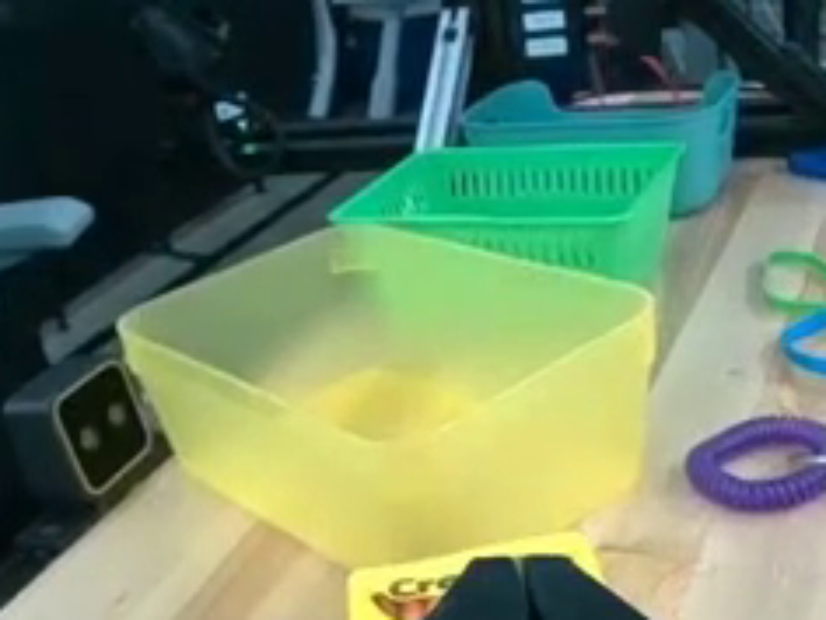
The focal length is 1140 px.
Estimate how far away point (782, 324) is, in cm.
50.4
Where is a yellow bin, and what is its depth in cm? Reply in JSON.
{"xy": [393, 380], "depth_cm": 50.6}
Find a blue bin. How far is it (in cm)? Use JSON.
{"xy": [519, 117], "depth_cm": 72.2}
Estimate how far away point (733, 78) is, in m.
0.660
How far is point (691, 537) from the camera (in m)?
0.375
